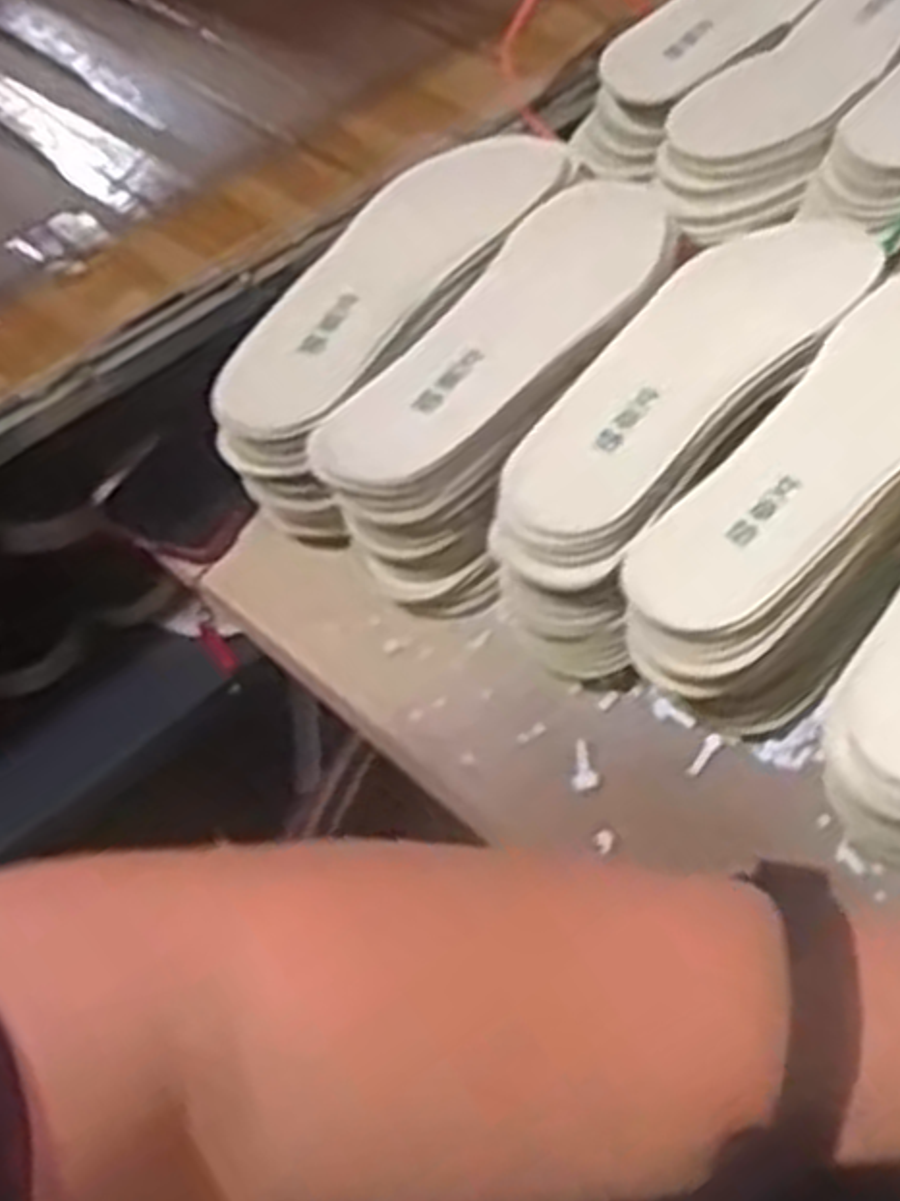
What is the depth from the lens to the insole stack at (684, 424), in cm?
70.8
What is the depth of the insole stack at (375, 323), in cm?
78.3
